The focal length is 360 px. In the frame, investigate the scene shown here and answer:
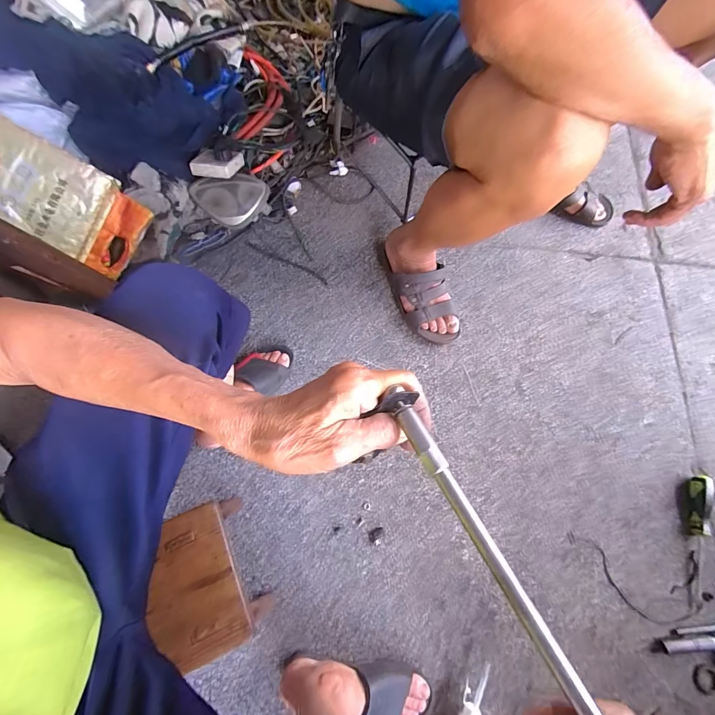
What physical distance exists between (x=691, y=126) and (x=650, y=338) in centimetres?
58.2

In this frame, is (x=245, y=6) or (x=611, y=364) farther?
(x=245, y=6)

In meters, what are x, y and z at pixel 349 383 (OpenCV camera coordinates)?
(-0.005, 0.016, 0.220)

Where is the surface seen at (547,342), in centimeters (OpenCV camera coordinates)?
(42.2, -3.3, 79.0)

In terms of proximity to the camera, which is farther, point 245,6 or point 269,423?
point 245,6

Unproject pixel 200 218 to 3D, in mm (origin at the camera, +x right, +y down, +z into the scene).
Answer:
(-371, -329, 843)

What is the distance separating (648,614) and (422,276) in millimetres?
747

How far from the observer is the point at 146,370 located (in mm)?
251

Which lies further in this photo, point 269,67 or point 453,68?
point 269,67

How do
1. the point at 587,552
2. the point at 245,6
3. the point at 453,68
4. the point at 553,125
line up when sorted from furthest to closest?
1. the point at 245,6
2. the point at 587,552
3. the point at 453,68
4. the point at 553,125

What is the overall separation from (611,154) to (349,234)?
2.522ft

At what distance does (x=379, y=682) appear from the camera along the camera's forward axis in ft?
1.84

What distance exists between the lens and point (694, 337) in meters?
0.81

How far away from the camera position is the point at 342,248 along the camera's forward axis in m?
0.84

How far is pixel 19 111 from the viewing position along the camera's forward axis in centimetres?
71.0

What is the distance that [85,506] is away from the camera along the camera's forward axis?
33.7 cm

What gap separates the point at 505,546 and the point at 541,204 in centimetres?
59.0

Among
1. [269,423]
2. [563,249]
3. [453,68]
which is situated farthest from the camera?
[563,249]

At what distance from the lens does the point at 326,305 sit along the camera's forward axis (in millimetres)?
810

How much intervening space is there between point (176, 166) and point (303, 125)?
1.094 feet

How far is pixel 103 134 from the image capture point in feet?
2.43

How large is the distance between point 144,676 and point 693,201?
78.3cm

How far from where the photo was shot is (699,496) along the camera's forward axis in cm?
68.4
